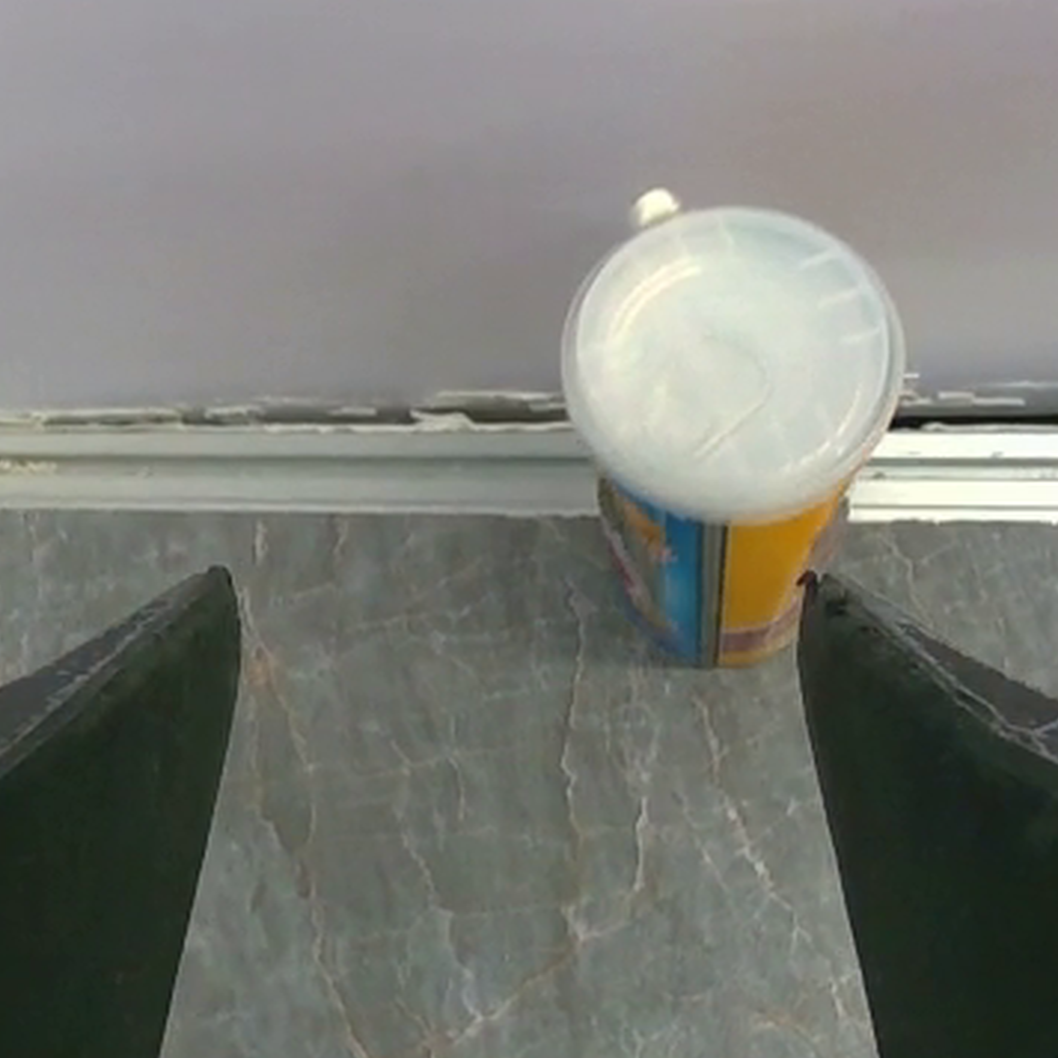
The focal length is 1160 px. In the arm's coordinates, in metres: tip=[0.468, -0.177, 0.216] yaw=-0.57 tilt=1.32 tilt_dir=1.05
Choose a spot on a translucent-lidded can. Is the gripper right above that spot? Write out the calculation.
Translucent-lidded can: pixel (729, 346)
Going straight down, the gripper lands at: (634, 830)
Offset right in the image ≈ 0.032 m
Offset up in the image ≈ 0.069 m
Image right, in the arm's axes = (cos(yaw), sin(yaw)) = (cos(-0.57), sin(-0.57)) = (0.842, -0.540)
Image up, in the arm's axes = (-sin(yaw), cos(yaw)) = (0.540, 0.842)
Move = offset right × image right + offset up × image up = 0.032 × (0.842, -0.540) + 0.069 × (0.540, 0.842) = (0.064, 0.041) m
Goal = tip + move = (0.468, -0.177) + (0.064, 0.041) = (0.532, -0.136) m
Length of the move = √(0.064² + 0.041²) = 0.076 m
Lined up (within 0.02 m)? 0.076 ≥ 0.02, so no
